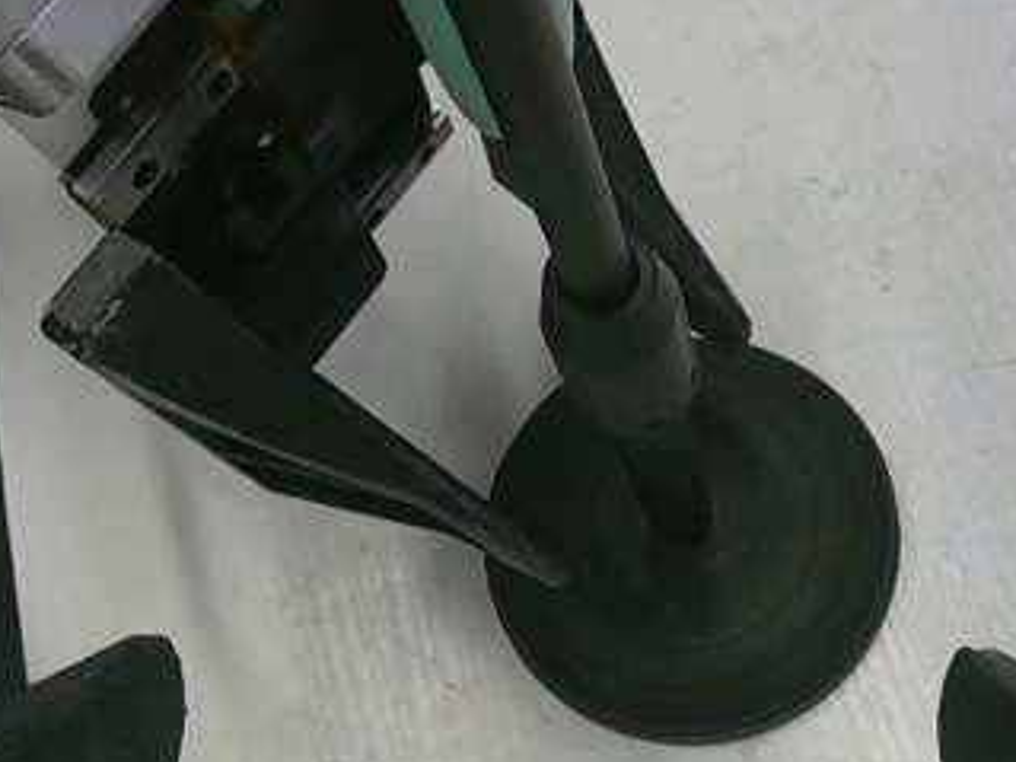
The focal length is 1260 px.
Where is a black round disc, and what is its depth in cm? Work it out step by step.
Position in the image: (676, 645)
Opposite edges: (497, 614), (891, 488)
Size in pixels = sqrt((891 - 497)**2 + (614 - 488)**2) = 414 px
Actual size ~ 10.7 cm
Depth = focal length * actual size / size in pixels = 1260 * 10.7 / 414 = 32.6 cm
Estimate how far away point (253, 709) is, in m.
0.35
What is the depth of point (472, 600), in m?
0.34
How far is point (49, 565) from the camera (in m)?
0.37
